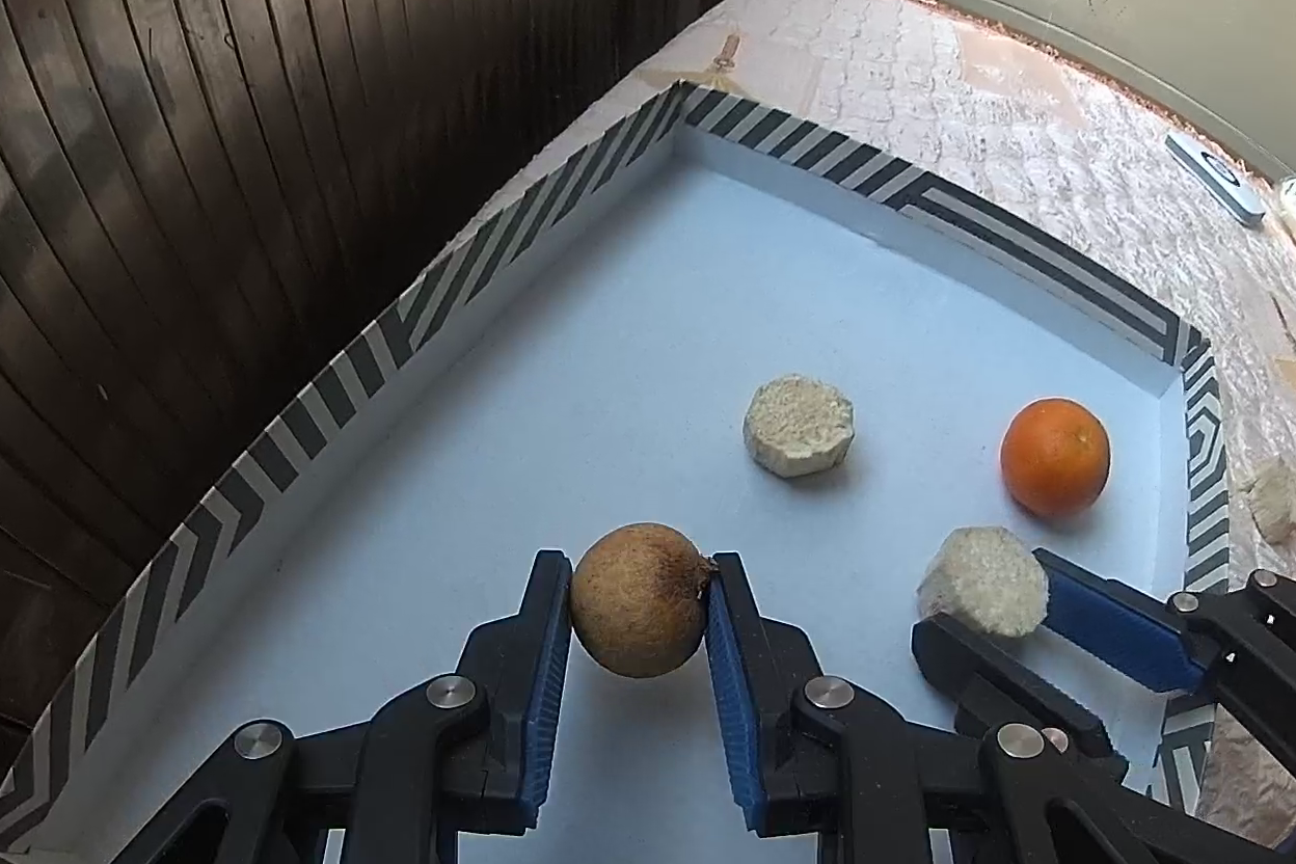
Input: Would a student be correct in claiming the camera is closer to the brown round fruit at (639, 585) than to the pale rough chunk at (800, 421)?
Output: Yes
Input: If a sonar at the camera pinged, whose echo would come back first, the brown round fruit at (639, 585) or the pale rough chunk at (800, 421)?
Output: The brown round fruit
